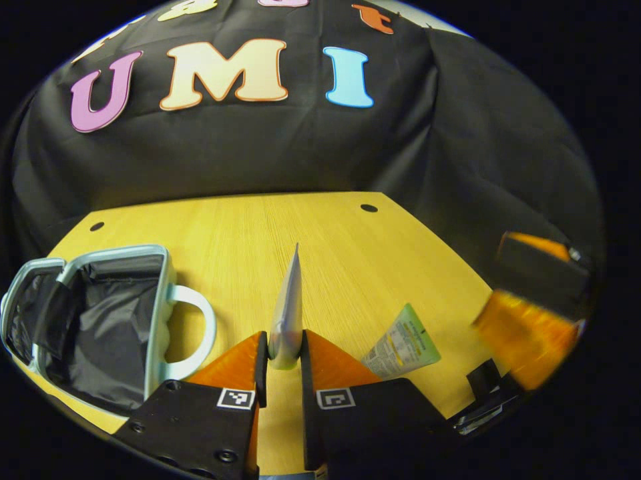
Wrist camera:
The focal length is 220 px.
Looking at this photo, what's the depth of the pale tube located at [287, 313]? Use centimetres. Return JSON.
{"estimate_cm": 11}
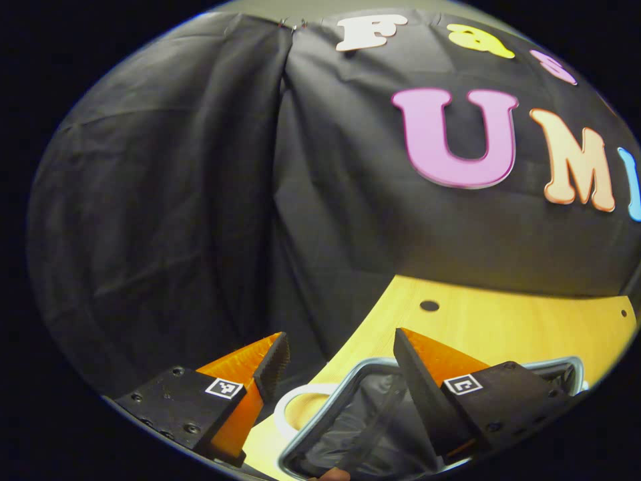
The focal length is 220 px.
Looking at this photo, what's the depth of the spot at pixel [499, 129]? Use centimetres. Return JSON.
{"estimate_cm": 31}
